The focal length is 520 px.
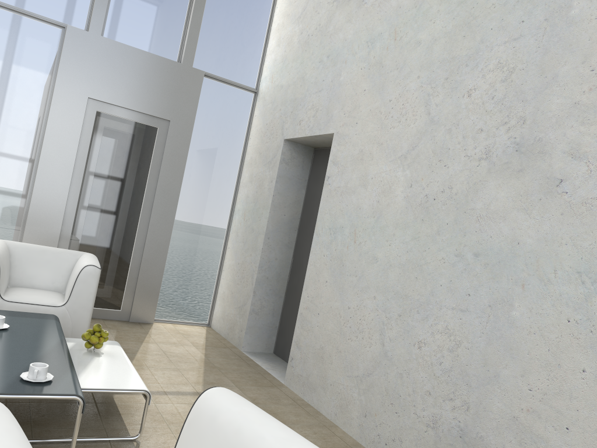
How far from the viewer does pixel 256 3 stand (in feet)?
18.9

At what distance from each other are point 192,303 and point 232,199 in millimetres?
1234

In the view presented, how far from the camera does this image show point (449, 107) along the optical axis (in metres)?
3.15

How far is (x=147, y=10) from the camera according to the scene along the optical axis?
17.1 ft

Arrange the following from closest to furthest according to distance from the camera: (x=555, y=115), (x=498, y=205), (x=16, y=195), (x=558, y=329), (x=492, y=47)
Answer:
(x=558, y=329) → (x=555, y=115) → (x=498, y=205) → (x=492, y=47) → (x=16, y=195)

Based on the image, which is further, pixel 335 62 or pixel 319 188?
pixel 319 188

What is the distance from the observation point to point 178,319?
5643 millimetres

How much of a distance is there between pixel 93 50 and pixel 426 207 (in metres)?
3.58

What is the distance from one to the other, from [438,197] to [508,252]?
621mm

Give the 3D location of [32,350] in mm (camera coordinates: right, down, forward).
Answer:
(-1354, 644, 2636)

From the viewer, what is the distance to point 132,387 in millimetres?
2712

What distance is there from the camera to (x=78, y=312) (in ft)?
12.6

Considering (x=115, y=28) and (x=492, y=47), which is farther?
(x=115, y=28)

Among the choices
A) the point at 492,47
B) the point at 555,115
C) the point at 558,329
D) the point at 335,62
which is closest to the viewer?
the point at 558,329

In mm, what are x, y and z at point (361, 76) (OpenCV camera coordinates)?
(492, -1161, 4063)

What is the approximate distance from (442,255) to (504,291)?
47 centimetres

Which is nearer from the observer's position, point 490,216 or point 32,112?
point 490,216

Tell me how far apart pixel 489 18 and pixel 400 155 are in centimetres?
96

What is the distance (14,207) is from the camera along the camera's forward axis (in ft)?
15.7

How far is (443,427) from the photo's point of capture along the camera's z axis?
2757 millimetres

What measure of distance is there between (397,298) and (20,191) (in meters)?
3.65

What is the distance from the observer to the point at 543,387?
2317mm

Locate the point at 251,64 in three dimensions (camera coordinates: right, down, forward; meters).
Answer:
(-0.53, -1.79, 5.80)
